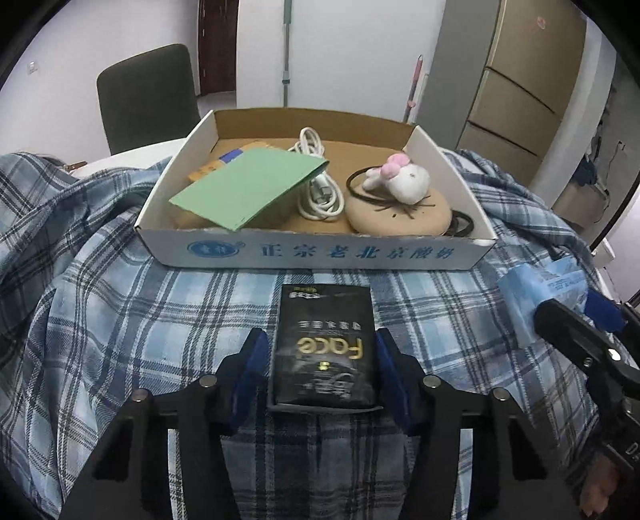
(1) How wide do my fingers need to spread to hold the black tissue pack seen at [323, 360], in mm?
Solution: 47 mm
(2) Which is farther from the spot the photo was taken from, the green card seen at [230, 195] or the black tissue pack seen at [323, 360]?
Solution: The green card
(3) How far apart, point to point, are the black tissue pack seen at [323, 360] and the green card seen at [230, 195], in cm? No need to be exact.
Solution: 11 cm
